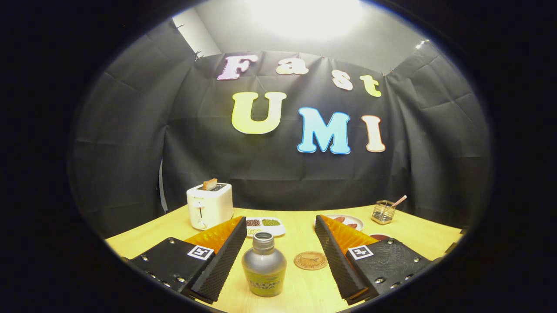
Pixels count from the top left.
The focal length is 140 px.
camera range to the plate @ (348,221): 0.498 m
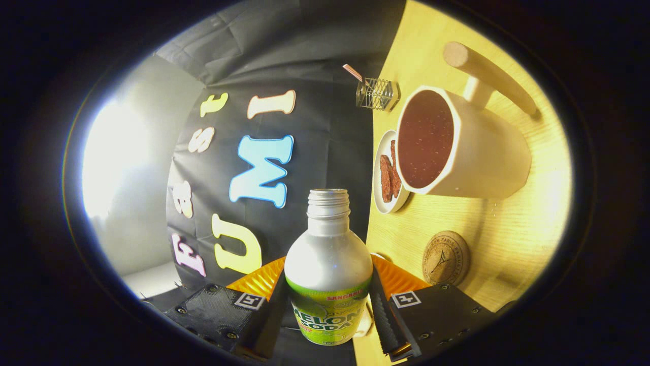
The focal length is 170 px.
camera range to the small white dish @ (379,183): 0.358 m
